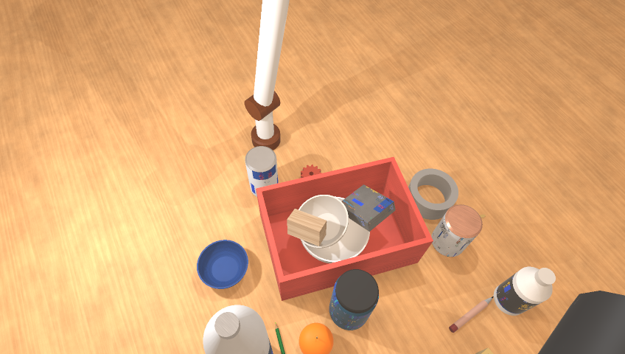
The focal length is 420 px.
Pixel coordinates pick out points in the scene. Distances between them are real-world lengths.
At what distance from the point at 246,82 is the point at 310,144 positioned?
0.887 ft

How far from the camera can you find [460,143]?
3.493 ft

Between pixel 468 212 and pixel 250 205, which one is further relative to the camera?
pixel 250 205

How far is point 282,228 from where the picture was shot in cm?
92.1

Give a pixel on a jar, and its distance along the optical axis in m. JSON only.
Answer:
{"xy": [353, 299], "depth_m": 0.707}

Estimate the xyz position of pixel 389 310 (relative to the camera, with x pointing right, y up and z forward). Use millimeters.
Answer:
(155, -269, 839)

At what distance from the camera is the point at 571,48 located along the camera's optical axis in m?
1.267

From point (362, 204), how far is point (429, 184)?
0.767 feet

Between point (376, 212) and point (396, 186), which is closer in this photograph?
point (376, 212)

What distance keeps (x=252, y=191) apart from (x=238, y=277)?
0.662 feet

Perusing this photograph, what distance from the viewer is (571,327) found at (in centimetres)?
32.6

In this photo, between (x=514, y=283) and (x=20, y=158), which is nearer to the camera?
(x=514, y=283)

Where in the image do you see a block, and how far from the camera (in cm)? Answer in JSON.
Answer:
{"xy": [306, 227], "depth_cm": 78.3}

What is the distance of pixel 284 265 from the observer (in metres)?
0.878

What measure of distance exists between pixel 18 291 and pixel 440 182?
923 millimetres

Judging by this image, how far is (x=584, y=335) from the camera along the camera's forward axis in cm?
31.2

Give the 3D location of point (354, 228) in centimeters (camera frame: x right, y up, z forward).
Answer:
(9.1, -11.3, 91.0)

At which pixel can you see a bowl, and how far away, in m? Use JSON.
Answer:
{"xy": [222, 264], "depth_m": 0.874}

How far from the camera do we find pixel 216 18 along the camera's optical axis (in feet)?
4.220

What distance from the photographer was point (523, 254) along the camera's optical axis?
35.86 inches
